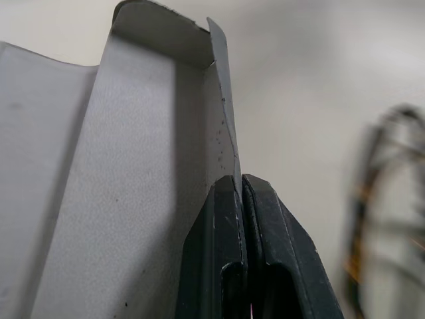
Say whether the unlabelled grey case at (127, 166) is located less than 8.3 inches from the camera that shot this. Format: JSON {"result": true}
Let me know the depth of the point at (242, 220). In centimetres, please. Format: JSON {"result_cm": 6.7}
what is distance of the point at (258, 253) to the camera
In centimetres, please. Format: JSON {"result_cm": 6.0}
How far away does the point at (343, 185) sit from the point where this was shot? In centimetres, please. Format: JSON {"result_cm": 12.9}
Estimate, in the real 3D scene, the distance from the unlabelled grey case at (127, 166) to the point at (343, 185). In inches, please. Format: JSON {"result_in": 4.0}
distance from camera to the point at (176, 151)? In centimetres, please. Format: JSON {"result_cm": 11.5}
